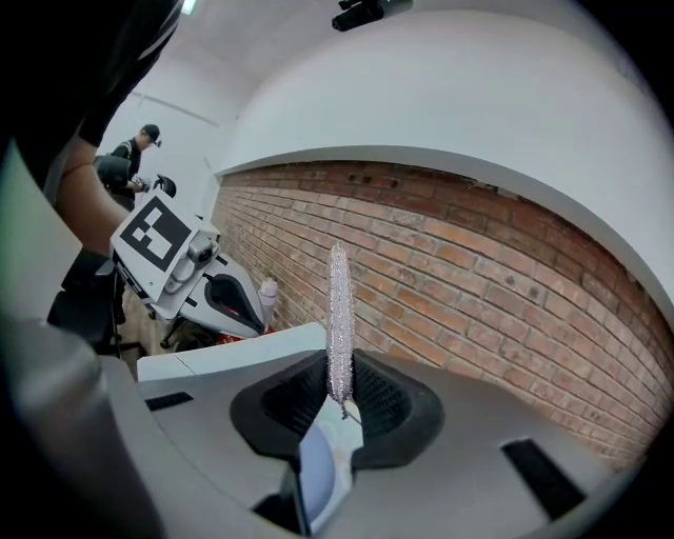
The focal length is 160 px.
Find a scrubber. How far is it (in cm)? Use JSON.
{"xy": [338, 317], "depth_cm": 11.4}
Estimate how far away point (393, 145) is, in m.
0.376
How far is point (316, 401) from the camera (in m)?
0.087
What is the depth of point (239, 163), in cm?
104.6
